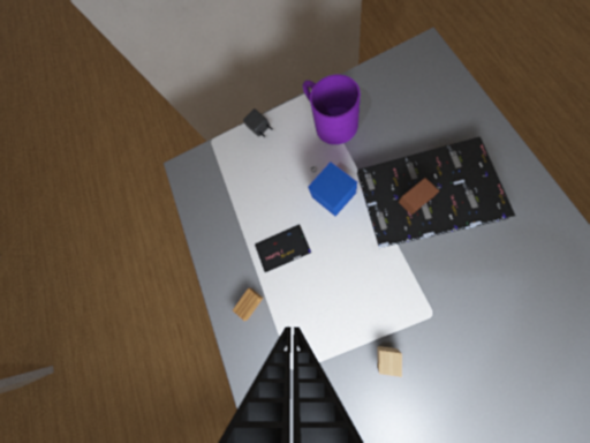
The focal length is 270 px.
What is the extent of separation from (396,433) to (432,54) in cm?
60.2

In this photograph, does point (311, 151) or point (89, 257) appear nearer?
point (311, 151)

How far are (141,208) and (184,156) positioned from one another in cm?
119.9

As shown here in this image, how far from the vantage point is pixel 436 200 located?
15.86 inches

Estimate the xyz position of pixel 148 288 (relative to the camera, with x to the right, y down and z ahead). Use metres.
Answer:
(-0.767, 0.352, 1.407)

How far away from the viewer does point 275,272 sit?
442 mm

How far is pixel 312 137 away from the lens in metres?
0.49

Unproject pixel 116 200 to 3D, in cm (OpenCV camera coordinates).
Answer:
(-104.0, -12.5, 157.5)

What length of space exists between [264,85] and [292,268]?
65.3cm

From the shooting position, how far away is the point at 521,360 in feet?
1.16

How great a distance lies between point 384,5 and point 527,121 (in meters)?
1.00

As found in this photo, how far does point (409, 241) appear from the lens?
1.361 ft

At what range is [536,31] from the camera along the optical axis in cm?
133.5

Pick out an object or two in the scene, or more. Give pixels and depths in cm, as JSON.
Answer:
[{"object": "mug", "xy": [334, 103], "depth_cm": 47.6}, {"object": "book", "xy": [447, 210], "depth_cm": 39.6}, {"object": "plug", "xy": [257, 122], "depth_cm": 48.5}, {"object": "cube", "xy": [390, 361], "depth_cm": 35.8}, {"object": "card", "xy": [282, 248], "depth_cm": 44.8}, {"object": "block", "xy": [247, 303], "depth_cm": 42.3}]

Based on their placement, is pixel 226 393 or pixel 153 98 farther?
pixel 153 98

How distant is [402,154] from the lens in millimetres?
449

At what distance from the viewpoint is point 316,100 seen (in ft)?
1.46

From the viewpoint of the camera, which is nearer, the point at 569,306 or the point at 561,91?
the point at 569,306
